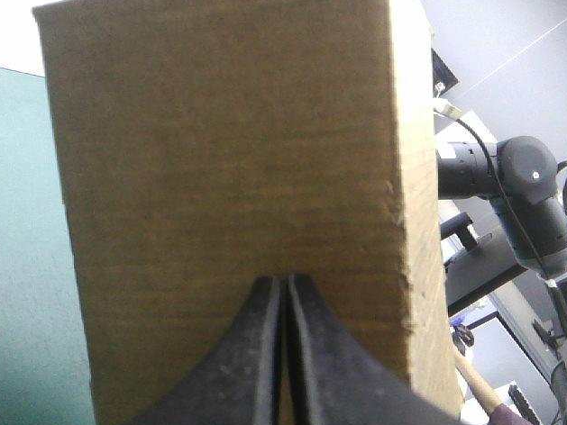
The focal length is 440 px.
the depth at the spot at pixel (x=286, y=125)?
1) 4.5 in
2) 8.6 in
Answer: 1
the depth at the spot at pixel (x=190, y=167)?
1) 25.6 in
2) 4.8 in
3) 8.4 in
4) 14.7 in
Answer: 2
the depth at the spot at pixel (x=408, y=411)?
1) 2.4 in
2) 1.7 in
3) 3.6 in
Answer: 1
the depth at the spot at pixel (x=543, y=92)?
1) 14.8 in
2) 141.6 in
3) 66.7 in
4) 31.4 in
Answer: 2
the depth at the spot at pixel (x=356, y=268)?
1) 4.6 in
2) 2.2 in
Answer: 1
